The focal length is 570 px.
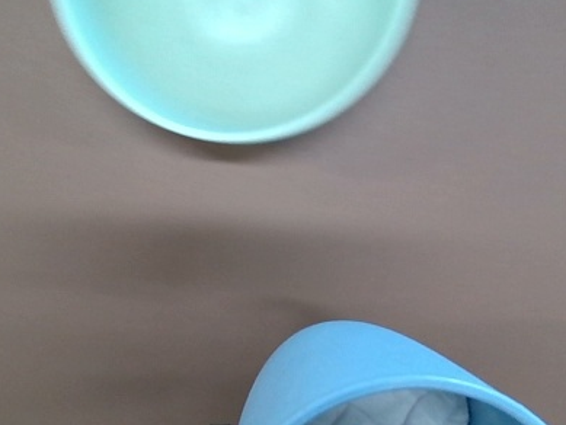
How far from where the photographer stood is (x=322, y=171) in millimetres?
274

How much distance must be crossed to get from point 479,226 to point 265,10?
0.146 m

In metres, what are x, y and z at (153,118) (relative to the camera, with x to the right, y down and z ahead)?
(-0.049, -0.035, 0.213)

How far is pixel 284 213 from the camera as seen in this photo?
0.275m

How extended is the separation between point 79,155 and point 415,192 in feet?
0.532

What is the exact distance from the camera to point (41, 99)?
10.29 inches

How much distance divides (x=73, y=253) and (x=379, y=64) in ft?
0.539

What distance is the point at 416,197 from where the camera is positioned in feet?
0.915

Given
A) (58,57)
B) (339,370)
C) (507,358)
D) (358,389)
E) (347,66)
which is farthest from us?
(507,358)

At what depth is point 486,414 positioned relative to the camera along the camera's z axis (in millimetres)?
156

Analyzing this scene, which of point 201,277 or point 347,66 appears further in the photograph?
point 201,277

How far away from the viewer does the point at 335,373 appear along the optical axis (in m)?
0.130

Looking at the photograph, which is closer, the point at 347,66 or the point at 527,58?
the point at 347,66

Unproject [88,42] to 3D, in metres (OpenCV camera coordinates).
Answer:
(-0.073, -0.063, 0.212)

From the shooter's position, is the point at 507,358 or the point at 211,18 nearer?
the point at 211,18

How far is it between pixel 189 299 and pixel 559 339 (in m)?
0.192

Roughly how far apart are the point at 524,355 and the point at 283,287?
132 millimetres

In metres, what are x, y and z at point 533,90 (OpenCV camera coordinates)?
(0.122, -0.059, 0.279)

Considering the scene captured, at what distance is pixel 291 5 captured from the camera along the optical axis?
254 millimetres

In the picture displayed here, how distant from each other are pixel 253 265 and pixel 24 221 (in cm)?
11.2

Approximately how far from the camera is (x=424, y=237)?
28.1 cm

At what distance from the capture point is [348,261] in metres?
0.279

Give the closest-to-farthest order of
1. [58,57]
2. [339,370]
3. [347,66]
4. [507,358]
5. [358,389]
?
[358,389] → [339,370] → [347,66] → [58,57] → [507,358]
